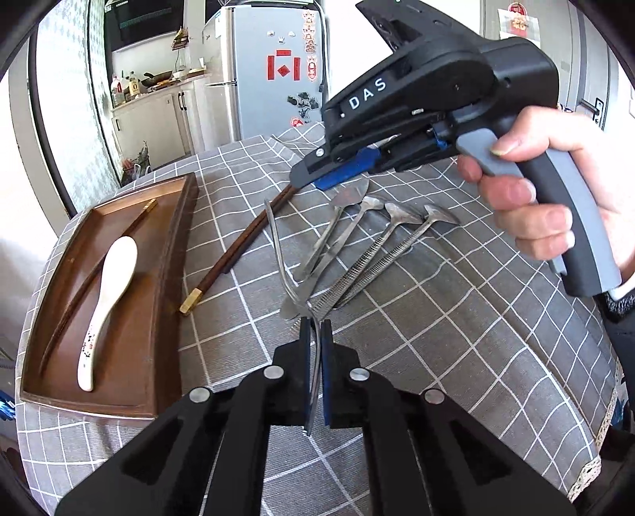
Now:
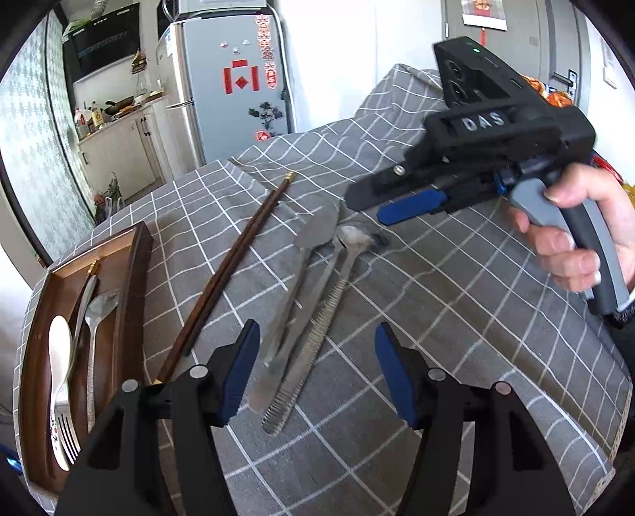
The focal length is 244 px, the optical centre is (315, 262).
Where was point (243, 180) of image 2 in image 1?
[284, 153]
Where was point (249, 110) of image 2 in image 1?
[288, 98]
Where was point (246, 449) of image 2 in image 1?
[268, 347]
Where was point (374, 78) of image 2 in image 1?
hidden
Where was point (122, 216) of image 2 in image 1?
[166, 171]
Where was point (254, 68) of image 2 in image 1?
[297, 58]
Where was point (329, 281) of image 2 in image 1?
[354, 233]
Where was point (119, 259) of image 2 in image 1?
[166, 201]
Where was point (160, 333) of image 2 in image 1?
[201, 257]
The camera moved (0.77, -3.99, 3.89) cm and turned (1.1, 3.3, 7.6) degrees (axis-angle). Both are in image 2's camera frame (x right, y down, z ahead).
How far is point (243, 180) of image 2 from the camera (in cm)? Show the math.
Same point in image 1: (284, 153)
Lens distortion: too large to triangulate
Depth by eye ≈ 30.0 cm
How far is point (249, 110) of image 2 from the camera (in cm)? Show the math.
Same point in image 1: (288, 98)
Lens distortion: too large to triangulate
Depth by eye ≈ 71.8 cm
